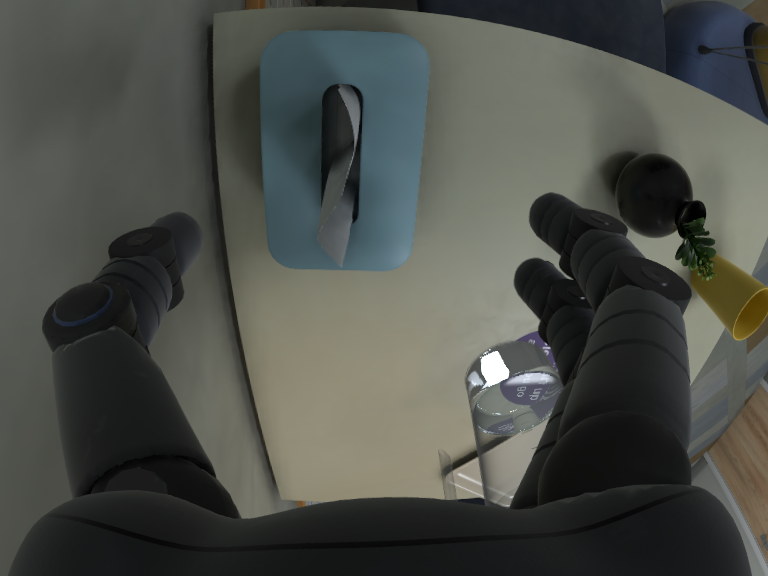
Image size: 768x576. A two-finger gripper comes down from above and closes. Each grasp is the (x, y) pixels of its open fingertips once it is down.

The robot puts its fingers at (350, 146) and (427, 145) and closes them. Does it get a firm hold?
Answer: Yes

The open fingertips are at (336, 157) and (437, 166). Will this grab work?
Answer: Yes

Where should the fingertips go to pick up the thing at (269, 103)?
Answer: [[255, 148], [340, 148]]

